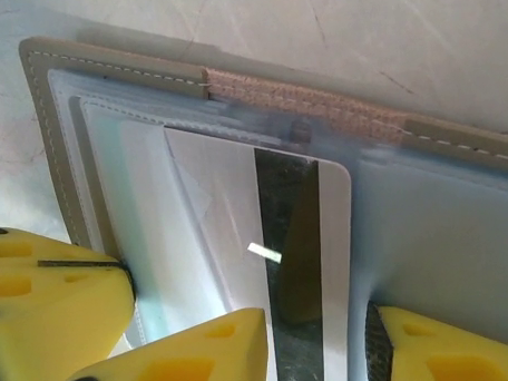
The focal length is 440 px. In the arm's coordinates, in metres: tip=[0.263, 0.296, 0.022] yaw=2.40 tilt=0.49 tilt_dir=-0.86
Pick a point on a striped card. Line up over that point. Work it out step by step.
Striped card: at (294, 252)
Spot straight below the gripper: (332, 309)
Error right in the picture ≈ -0.009 m
Error up in the picture ≈ 0.012 m
Picture right, in the arm's axes = (cos(yaw), sin(yaw)) = (cos(2.40), sin(2.40)) = (-0.737, 0.675)
Picture up, in the arm's axes = (-sin(yaw), cos(yaw)) = (-0.675, -0.737)
Move = error right · picture right + error up · picture up = -0.009 · (-0.737, 0.675) + 0.012 · (-0.675, -0.737) = (-0.001, -0.015) m
Target = tip + move = (0.263, 0.296) + (-0.001, -0.015) = (0.262, 0.281) m
Length of the move = √((-0.001)² + (-0.015)²) = 0.015 m
Lined up before the move (within 0.02 m)? 0.015 < 0.02, so yes
